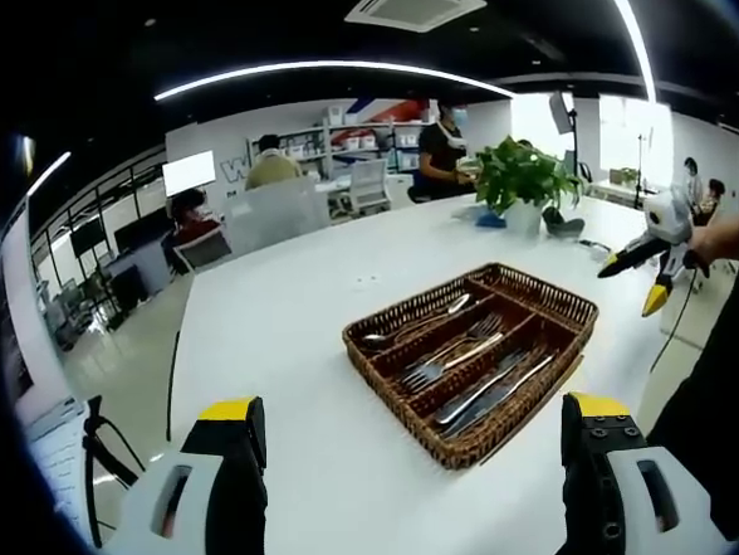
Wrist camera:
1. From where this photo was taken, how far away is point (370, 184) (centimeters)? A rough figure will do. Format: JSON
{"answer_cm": 282}
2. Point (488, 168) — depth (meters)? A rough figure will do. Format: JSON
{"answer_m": 0.76}
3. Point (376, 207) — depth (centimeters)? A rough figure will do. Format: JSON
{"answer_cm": 296}
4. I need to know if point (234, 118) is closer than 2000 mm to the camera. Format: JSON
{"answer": false}
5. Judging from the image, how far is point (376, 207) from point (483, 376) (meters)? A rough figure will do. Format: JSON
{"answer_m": 2.81}
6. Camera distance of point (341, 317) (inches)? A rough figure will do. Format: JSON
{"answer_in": 20}
